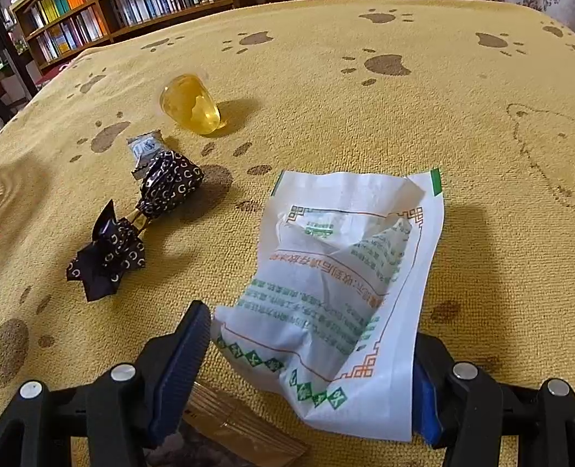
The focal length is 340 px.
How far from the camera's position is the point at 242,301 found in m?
0.106

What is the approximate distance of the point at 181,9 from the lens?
139.2 cm

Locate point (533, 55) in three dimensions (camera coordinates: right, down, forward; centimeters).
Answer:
(24.6, -17.6, 23.5)

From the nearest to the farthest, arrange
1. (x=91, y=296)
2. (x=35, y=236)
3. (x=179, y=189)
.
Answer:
(x=91, y=296)
(x=179, y=189)
(x=35, y=236)

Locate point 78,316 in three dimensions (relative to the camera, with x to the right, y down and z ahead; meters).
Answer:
(-0.111, 0.045, 0.151)

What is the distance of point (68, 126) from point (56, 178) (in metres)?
0.088

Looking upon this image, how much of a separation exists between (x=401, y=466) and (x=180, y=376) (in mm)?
79

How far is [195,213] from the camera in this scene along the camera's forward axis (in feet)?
0.590

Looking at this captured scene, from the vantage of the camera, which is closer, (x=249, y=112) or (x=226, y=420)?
(x=226, y=420)

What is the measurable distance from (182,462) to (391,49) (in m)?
0.329

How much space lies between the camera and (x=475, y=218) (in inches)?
5.62

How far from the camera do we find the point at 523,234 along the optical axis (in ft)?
0.431

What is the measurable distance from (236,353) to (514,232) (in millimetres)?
133

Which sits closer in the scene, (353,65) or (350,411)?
(350,411)

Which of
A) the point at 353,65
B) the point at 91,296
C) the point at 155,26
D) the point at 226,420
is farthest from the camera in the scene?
the point at 155,26

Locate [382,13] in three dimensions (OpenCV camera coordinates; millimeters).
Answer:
(114, -264, 334)

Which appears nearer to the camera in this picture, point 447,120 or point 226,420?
point 226,420

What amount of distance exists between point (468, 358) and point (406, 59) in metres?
0.245

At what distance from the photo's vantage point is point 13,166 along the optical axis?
0.898 ft

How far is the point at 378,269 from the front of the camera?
11.0 cm

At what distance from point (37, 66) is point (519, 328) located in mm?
2778

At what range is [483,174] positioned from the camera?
158mm

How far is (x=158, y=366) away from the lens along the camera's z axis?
78mm
